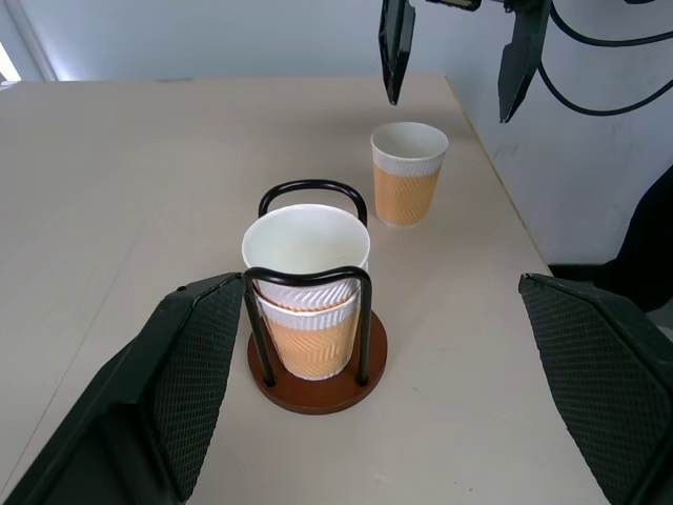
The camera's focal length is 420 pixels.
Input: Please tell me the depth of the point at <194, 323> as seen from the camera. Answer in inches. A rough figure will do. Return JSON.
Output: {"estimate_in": 3}
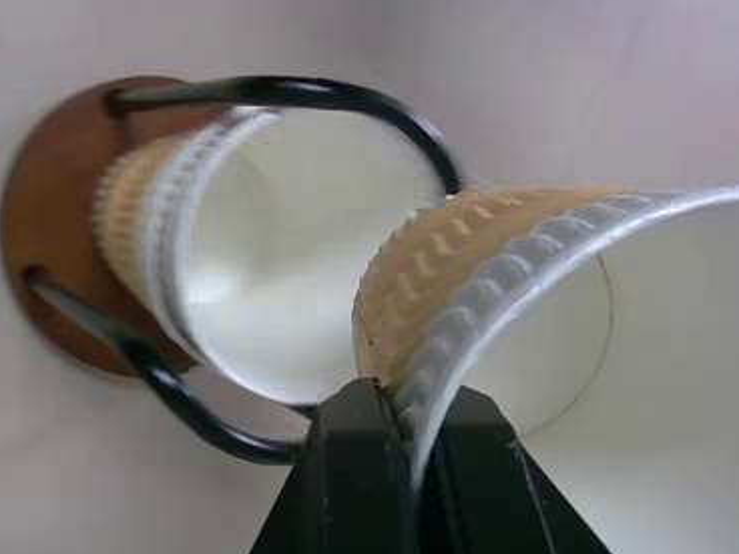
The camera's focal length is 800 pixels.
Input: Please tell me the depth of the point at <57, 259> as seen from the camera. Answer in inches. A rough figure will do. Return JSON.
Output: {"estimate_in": 10}
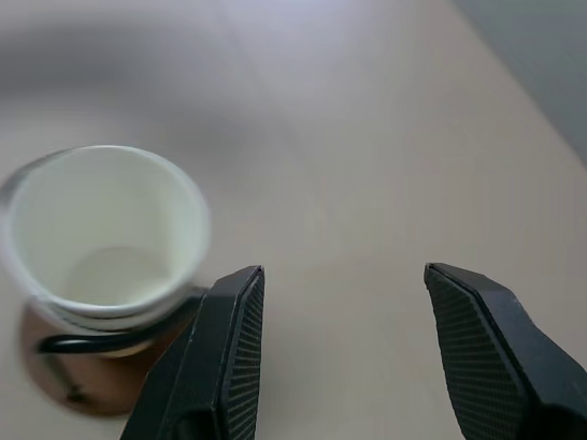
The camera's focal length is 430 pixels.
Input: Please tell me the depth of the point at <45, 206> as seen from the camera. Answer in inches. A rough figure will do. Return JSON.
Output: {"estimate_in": 8}
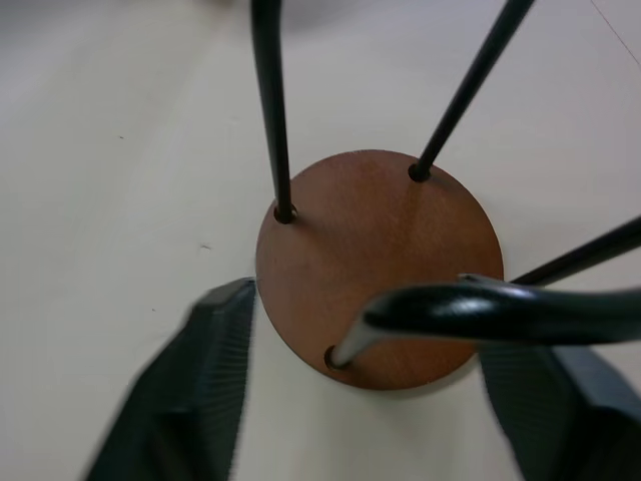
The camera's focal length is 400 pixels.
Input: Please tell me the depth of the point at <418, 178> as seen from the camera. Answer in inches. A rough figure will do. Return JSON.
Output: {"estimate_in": 7}
